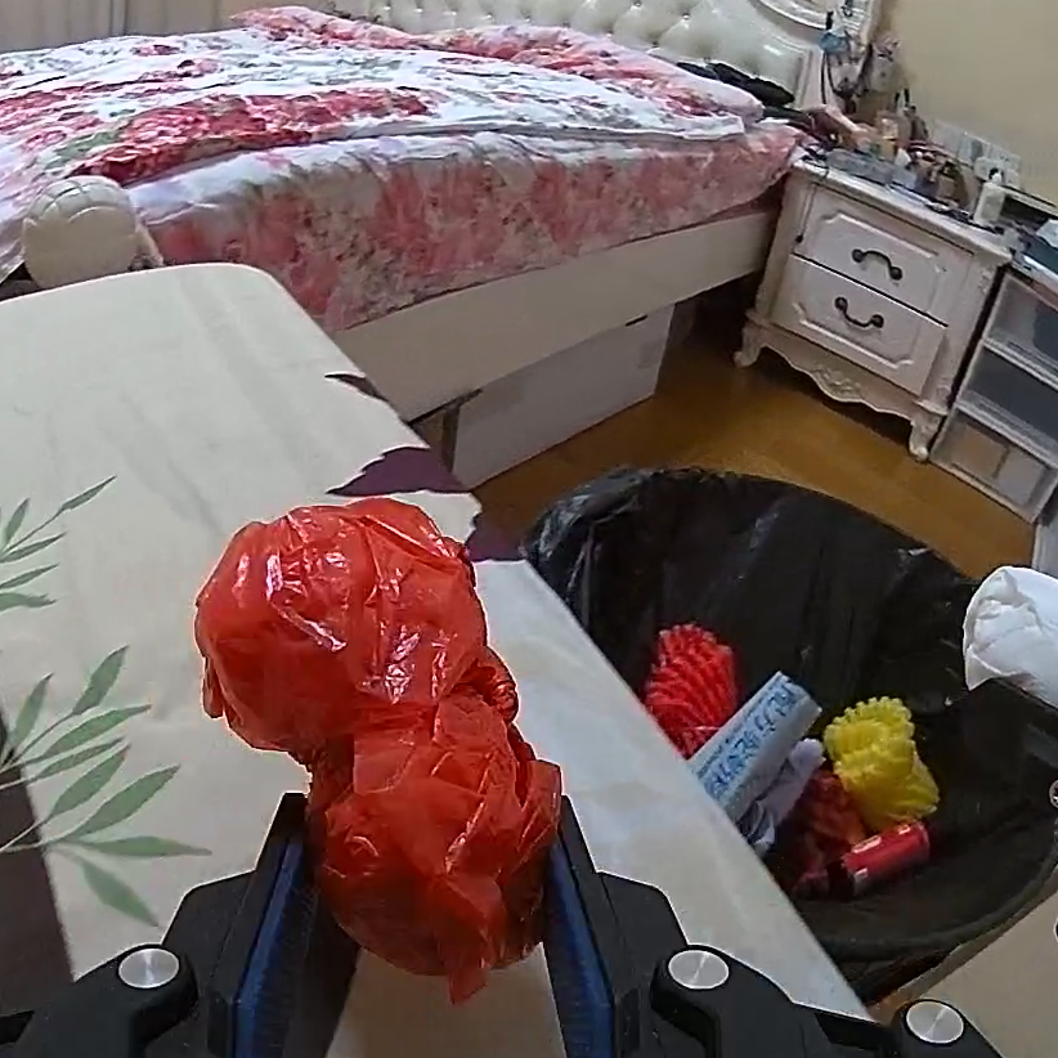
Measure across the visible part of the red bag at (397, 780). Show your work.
Physical size ≈ 6.9 cm
Edge pixels: (287, 511), (482, 987)
Size in the image = √((482 - 287)² + (987 - 511)²) = 514 px
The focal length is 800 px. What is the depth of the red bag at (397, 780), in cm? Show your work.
Distance = focal length × physical size / size in the image = 800 × 6.9 / 514 = 10.7 cm
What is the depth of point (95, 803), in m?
0.159
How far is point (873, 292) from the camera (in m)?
1.485
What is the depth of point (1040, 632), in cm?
13.1
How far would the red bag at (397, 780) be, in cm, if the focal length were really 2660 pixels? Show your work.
Distance = focal length × physical size / size in the image = 2660 × 6.9 / 514 = 35.7 cm
